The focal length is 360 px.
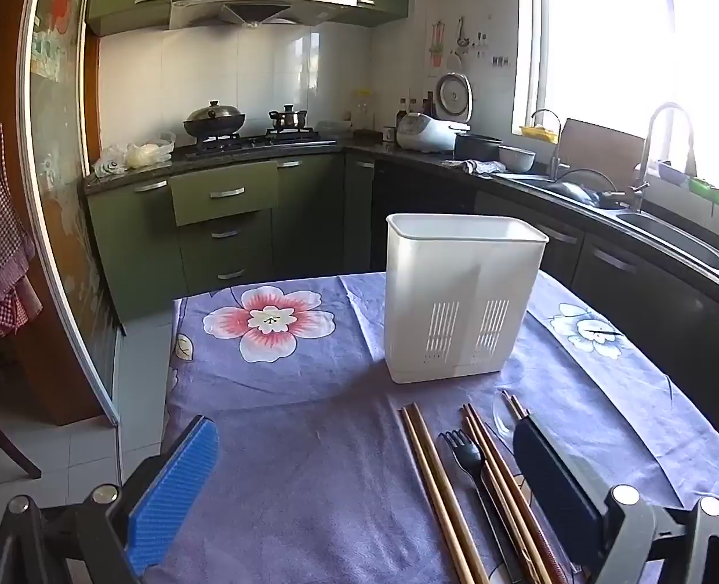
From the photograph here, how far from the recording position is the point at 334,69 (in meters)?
2.00

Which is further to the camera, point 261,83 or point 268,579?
point 261,83

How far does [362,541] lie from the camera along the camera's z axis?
20.2cm

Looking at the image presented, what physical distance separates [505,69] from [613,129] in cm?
60.0

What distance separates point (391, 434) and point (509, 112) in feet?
5.40

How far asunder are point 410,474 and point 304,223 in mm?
1638

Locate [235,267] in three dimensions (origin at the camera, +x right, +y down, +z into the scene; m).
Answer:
(-0.619, -0.128, 1.706)

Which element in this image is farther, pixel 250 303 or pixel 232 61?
pixel 232 61

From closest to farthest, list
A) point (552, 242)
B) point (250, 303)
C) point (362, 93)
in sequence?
1. point (250, 303)
2. point (552, 242)
3. point (362, 93)

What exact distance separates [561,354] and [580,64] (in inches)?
59.59

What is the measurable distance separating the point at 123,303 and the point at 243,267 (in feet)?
2.14

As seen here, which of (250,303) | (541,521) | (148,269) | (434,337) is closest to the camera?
(541,521)

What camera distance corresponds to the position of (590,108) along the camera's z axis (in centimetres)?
116.6

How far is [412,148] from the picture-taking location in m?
1.50

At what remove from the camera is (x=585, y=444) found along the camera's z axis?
26.8 centimetres

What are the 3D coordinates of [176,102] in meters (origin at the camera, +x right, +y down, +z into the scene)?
(-1.026, -1.091, 1.618)

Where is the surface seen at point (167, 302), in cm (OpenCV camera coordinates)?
(-96.1, 3.7, 160.2)

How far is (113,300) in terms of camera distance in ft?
4.72

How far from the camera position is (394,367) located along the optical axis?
0.34m

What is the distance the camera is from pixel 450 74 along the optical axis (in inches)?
56.17

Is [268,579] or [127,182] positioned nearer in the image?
[268,579]

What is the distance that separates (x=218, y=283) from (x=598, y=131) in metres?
1.86

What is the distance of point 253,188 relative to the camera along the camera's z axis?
147.5 cm
